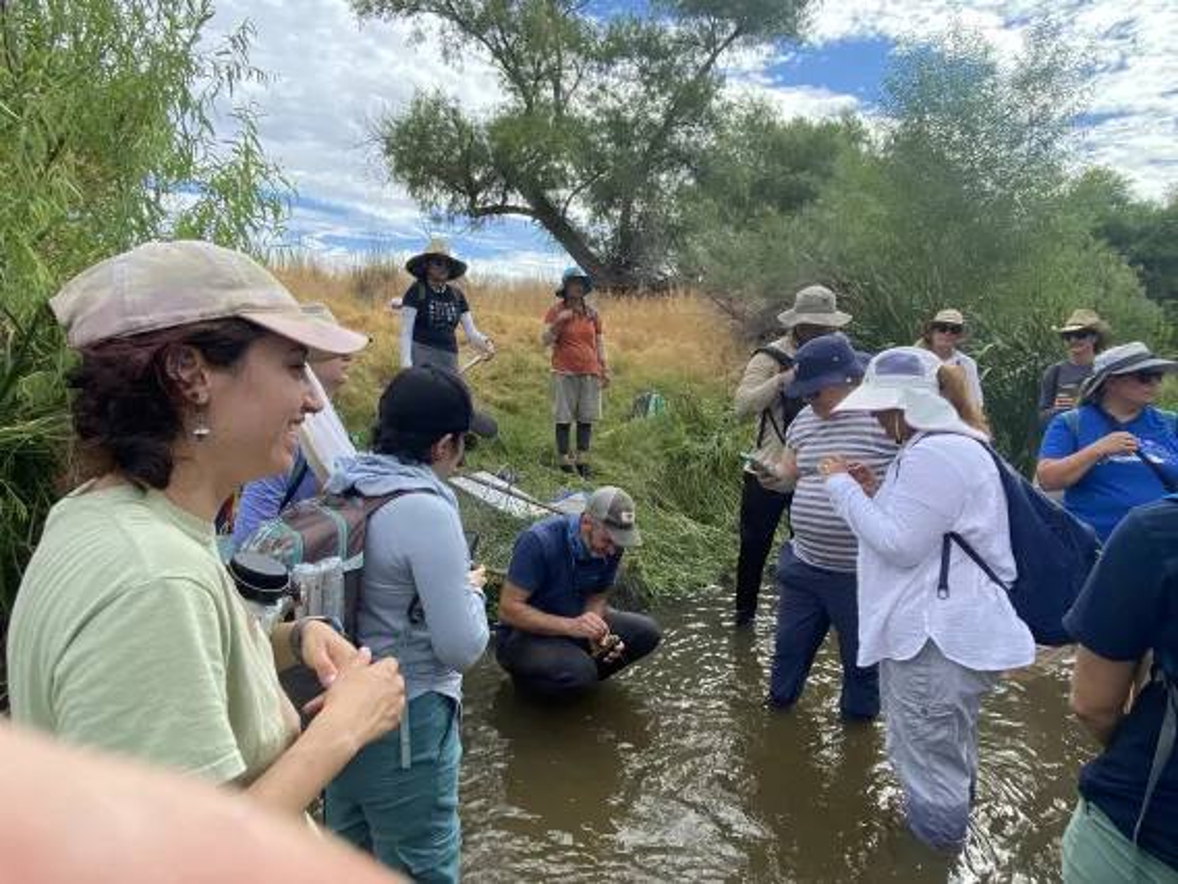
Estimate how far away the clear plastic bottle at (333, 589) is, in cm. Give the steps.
Opposite edges: (333, 556), (336, 620)
Actual size: about 16.0 cm
Apparent size = sqrt((336 - 333)^2 + (620 - 556)^2) = 64 px
Focal length: about 840 px
Distance = focal length * actual size / apparent size = 840 * 16.0 / 64 = 210.0 cm
